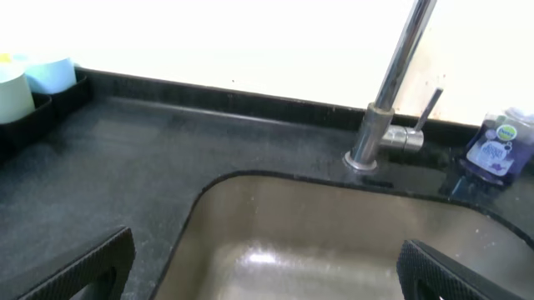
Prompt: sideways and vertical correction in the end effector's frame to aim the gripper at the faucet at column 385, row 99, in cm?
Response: The in-plane displacement from the gripper axis to the faucet at column 385, row 99 amounts to 16 centimeters to the right and 4 centimeters down.

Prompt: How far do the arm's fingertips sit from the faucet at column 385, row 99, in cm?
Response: The faucet at column 385, row 99 lies roughly 33 centimeters from the fingertips.

